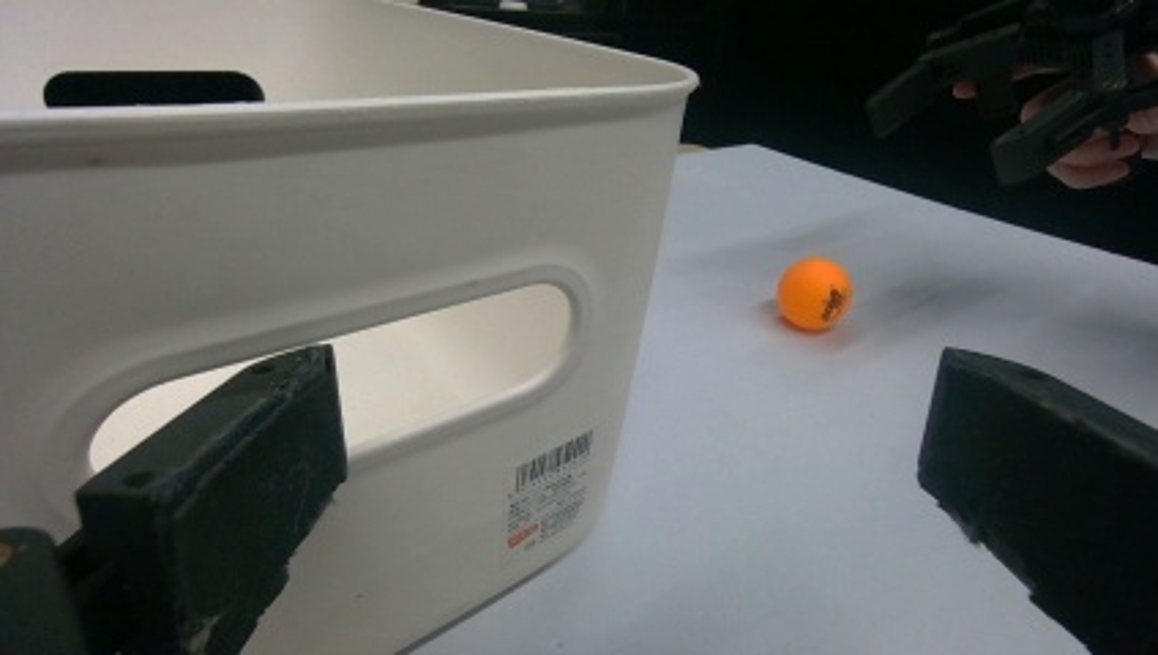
Prompt: I need the width of the ball.
Response: 3.9 cm

Prompt: Where along the depth axis is the ball, counting from the camera?
Response: 32.2 cm

